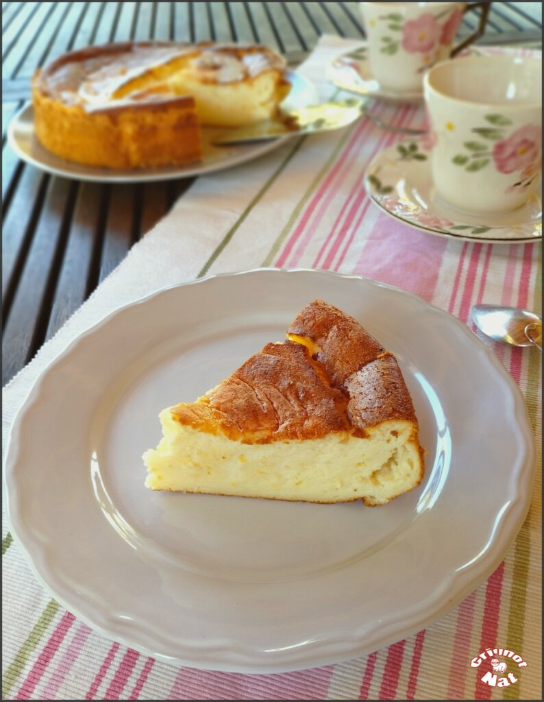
- The slice of cheesecake nearer to the lens than the floral saucer seen at column 364, row 79? (Y/N)
= Y
- Point column 371, row 410 nearer to the lens than point column 72, row 232? (Y/N)
= Y
- Point column 37, row 334 nearer to the lens than point column 195, row 69? (Y/N)
= Y
- I'd like to know the distance between the slice of cheesecake seen at column 299, row 422 and the floral saucer seen at column 364, row 79. Answer in cm. Roughly is fine. Digits only.
= 38
- Please estimate how far point column 72, row 232 lies from point column 37, row 334. Answer in cm. Roughly is fine. Digits only.
= 10
- Length of the straight line joining point column 371, row 410 and point column 195, row 69 (cm)? Roughly is fine. Digits only.
= 40
